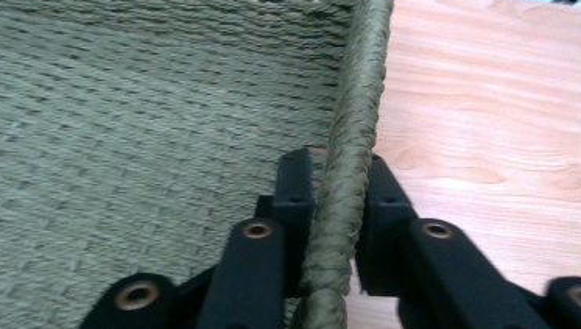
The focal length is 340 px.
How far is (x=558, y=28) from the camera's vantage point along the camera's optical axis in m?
0.27

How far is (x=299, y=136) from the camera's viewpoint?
0.20m

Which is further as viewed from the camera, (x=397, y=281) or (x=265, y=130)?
(x=265, y=130)

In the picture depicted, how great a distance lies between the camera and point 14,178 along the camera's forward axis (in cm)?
18.5

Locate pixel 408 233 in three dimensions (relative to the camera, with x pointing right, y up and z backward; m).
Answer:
(0.026, -0.015, -0.073)

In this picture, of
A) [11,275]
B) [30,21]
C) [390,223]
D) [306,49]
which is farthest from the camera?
[30,21]

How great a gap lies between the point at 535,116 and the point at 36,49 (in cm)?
33.9

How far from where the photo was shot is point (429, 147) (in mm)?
205

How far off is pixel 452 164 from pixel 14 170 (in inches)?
9.79

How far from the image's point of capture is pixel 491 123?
21.5 centimetres

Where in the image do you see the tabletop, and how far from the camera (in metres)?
(510, 116), 0.219 metres

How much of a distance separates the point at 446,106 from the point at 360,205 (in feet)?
0.57

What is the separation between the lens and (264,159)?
191 millimetres

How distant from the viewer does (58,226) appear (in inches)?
6.76

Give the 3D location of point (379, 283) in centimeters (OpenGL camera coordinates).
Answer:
(2.2, -2.9, -8.3)

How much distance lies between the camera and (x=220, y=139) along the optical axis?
0.20 meters

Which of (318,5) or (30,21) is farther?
(30,21)

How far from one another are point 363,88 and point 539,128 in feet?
0.62
